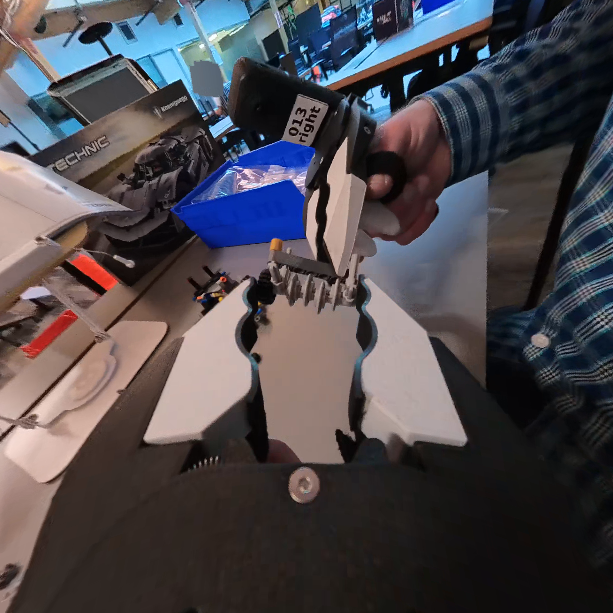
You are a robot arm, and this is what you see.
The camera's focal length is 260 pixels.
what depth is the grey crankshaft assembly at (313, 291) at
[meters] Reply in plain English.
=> Close to 0.145 m.
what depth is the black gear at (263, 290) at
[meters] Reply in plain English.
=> Close to 0.141 m.
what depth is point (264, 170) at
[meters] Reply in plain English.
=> Close to 0.547 m.
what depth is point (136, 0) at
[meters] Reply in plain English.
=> Close to 4.885 m.
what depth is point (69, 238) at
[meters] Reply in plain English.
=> Close to 0.336 m.
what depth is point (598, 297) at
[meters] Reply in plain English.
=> Close to 0.136 m.
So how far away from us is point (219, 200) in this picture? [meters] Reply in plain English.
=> Its depth is about 0.419 m.
